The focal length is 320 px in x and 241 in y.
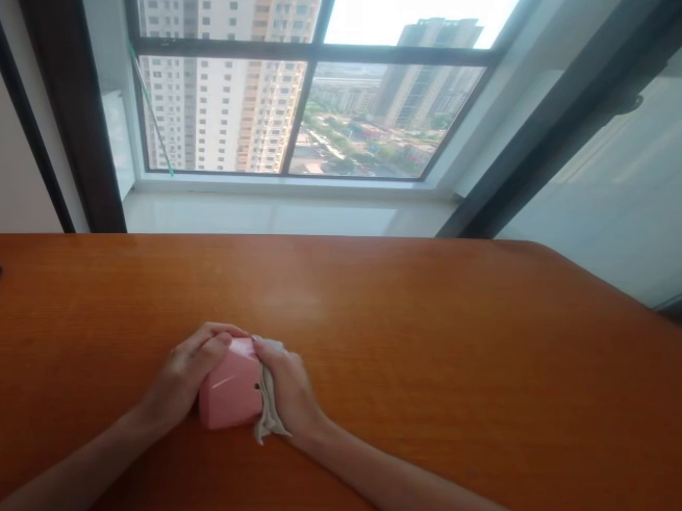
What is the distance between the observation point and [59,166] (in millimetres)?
452

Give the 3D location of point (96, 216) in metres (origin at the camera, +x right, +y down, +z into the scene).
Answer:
(-0.547, -0.114, 0.606)

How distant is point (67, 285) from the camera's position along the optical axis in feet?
1.395

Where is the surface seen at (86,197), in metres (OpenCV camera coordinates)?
(-0.543, -0.165, 0.565)

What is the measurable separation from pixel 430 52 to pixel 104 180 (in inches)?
94.70

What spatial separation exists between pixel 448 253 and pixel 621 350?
0.271 m

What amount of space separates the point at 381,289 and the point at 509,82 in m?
2.146

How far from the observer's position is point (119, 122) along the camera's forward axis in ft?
4.746

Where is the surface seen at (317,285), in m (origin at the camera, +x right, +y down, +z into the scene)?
(-0.040, 0.069, 0.586)

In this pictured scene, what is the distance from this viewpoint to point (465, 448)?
435mm

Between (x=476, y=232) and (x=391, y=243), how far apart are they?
15.02 inches

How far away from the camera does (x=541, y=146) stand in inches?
33.93

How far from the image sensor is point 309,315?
529 mm

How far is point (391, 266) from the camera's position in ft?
2.271

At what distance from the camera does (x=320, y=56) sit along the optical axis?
1.790 m

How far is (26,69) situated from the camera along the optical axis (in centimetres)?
32.2

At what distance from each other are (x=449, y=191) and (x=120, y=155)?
2336mm
